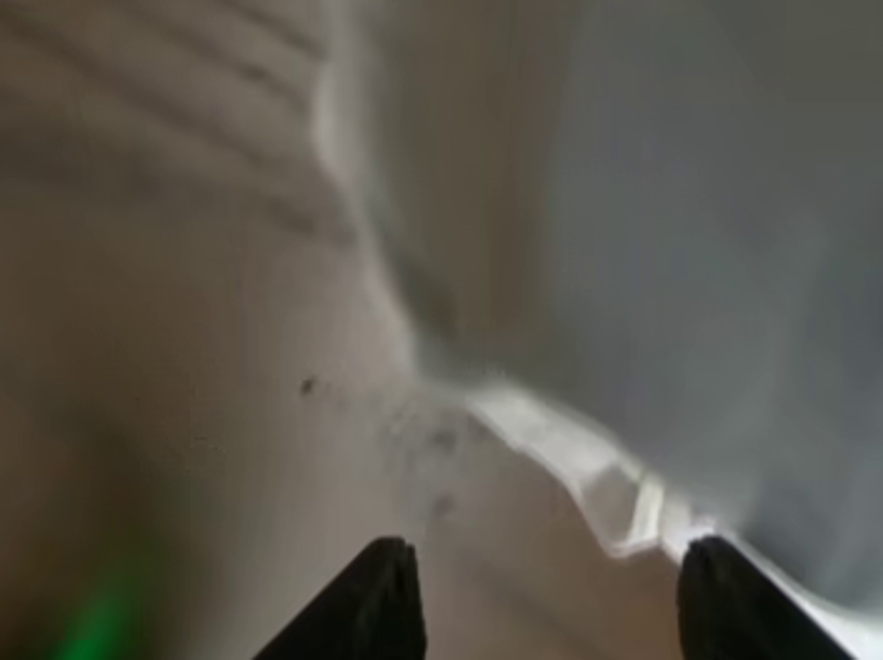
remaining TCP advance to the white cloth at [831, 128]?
22 millimeters
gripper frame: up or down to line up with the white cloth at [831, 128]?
up
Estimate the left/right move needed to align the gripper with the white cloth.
right 33 millimeters
